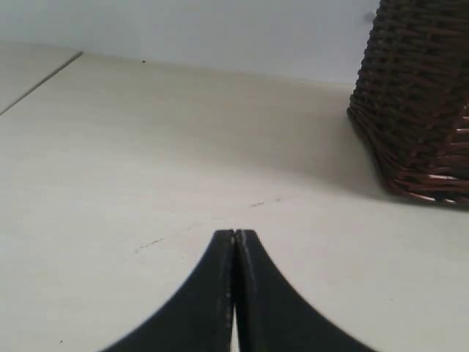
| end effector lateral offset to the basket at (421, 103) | right: 18.2 centimeters |
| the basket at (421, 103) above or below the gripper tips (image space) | above |
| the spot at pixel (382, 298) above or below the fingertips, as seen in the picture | below |
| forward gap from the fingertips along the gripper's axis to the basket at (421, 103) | 25.2 centimeters |
